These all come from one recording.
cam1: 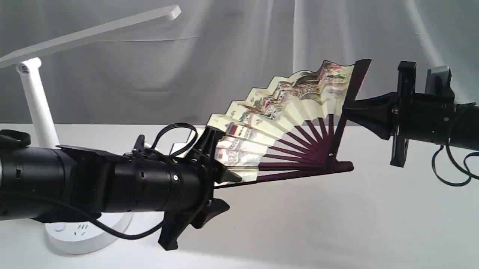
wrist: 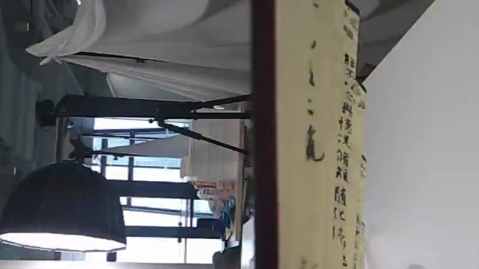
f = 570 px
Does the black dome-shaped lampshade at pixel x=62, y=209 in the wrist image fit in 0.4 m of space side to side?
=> no
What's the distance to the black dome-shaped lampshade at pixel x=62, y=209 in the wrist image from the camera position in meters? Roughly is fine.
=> around 3.4 m
